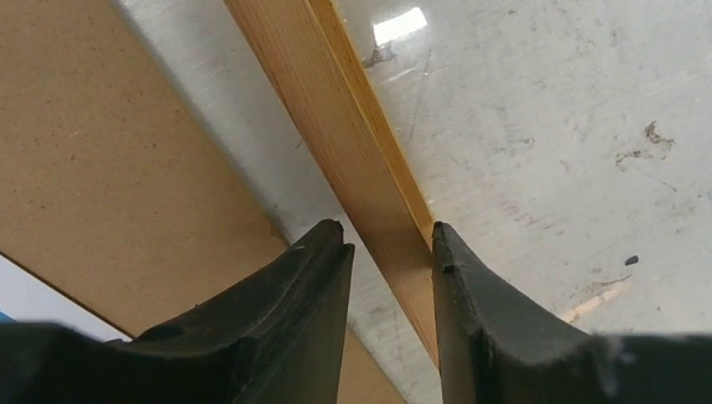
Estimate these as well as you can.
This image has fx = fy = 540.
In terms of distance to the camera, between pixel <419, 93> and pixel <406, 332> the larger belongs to pixel <406, 332>.
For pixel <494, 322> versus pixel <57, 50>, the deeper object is pixel <57, 50>.
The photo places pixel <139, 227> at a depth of 14.8 centimeters.
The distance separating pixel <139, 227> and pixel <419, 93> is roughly 8.2 centimeters.
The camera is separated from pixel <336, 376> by 13.6 centimeters.
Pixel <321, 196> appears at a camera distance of 15.5 centimeters.
